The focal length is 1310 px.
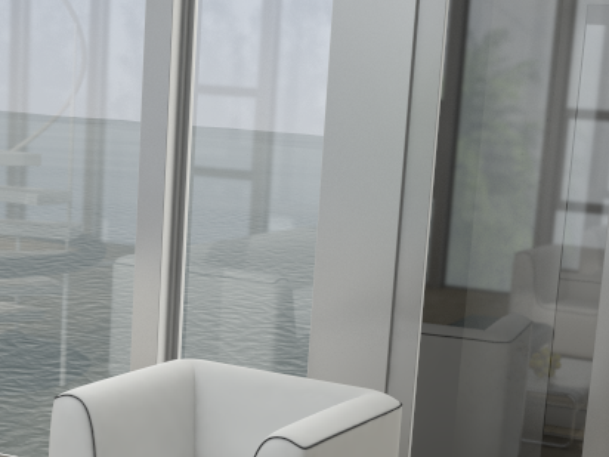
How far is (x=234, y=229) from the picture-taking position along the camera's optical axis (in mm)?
4891

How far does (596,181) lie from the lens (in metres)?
4.29

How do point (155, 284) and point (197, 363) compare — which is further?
point (155, 284)

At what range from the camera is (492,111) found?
440cm

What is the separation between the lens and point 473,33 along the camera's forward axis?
4.41 meters

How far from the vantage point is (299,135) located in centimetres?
477

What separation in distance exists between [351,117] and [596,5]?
888 mm

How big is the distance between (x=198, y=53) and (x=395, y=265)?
1.10 m

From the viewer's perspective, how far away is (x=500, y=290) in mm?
4426

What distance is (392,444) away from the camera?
383 cm

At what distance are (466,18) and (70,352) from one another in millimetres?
2044

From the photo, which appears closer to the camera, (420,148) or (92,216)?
(420,148)

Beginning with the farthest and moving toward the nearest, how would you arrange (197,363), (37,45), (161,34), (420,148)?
(37,45), (161,34), (420,148), (197,363)

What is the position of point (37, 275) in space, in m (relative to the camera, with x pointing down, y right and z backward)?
(0.19, -1.07, -5.24)

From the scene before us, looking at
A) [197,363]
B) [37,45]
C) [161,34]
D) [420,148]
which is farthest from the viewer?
[37,45]

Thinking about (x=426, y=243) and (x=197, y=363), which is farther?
(x=426, y=243)

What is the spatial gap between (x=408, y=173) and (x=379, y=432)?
1106 millimetres

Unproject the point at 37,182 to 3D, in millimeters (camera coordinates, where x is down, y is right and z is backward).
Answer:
(-178, -1053, -5212)

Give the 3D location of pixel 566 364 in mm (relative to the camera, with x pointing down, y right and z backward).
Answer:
(454, 875, -4355)

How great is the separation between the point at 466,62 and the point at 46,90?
5.60 feet

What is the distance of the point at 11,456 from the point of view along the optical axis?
5354 mm

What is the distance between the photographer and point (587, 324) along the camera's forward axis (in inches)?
170

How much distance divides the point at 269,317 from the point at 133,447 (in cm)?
119
